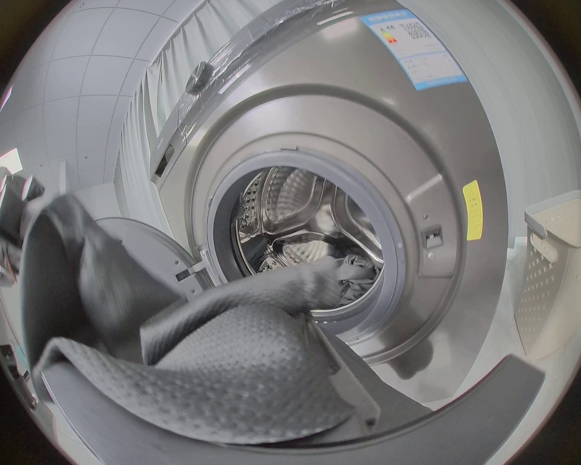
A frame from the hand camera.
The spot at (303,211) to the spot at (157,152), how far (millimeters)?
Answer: 438 mm
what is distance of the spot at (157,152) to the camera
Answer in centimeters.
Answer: 28.2 cm
